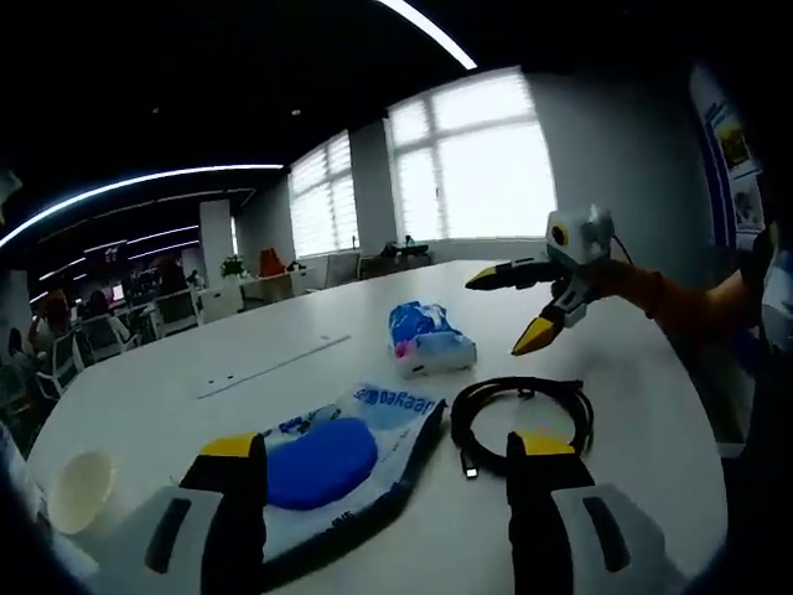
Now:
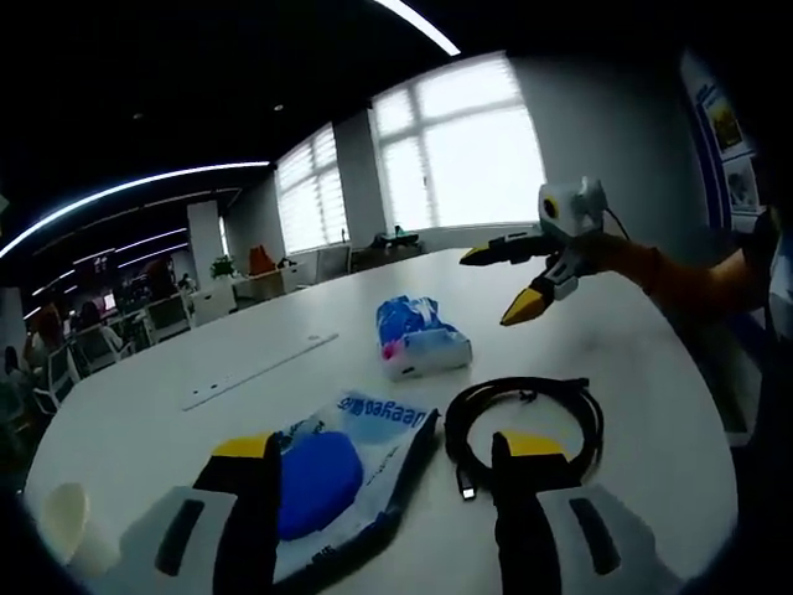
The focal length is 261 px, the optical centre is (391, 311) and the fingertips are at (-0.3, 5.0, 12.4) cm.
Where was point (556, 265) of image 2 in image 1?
[566, 293]
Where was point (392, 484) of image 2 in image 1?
[404, 461]
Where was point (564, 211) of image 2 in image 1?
[573, 238]
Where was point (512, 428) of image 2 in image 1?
[519, 425]
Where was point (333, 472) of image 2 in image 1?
[350, 451]
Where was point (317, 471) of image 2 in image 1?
[336, 450]
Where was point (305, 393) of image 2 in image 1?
[321, 385]
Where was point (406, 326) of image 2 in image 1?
[417, 328]
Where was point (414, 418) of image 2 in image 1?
[424, 406]
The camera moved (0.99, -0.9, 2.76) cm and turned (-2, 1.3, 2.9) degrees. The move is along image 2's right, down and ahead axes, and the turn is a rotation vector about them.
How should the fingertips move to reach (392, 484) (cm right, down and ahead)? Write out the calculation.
In image 1: (404, 461)
Lens distortion: too large to triangulate
Depth by eye ≈ 13.1 cm
Right of the camera ≈ 0.1 cm
Down from the camera ≈ 10.2 cm
Offset = (right, down, depth) − fingertips = (0.1, 10.2, 13.1) − (-0.3, 5.0, 12.4) = (0.4, 5.2, 0.7) cm
Would the fingertips close on that exact spot? no
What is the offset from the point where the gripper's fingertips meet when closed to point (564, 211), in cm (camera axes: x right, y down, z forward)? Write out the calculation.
In image 1: (573, 238)
Lens distortion: too large to triangulate
Depth by eye ≈ 21.6 cm
Right of the camera ≈ 18.4 cm
Down from the camera ≈ -10.6 cm
Offset = (right, down, depth) − fingertips = (18.4, -10.6, 21.6) − (-0.3, 5.0, 12.4) = (18.7, -15.6, 9.2) cm
Would the fingertips close on that exact spot? no
